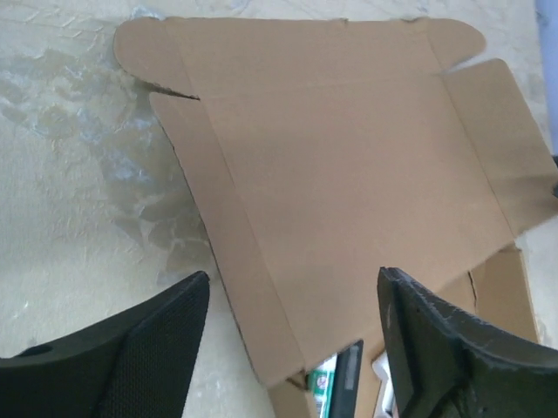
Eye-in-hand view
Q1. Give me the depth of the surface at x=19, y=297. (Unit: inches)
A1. about 8.3 in

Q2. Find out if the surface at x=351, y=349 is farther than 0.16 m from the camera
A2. yes

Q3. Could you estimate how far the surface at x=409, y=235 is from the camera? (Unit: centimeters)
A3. about 28.6 cm

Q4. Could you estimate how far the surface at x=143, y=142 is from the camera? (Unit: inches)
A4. about 9.7 in

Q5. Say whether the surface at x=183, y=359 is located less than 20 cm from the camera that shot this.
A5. yes

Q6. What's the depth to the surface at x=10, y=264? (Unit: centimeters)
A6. about 21.0 cm

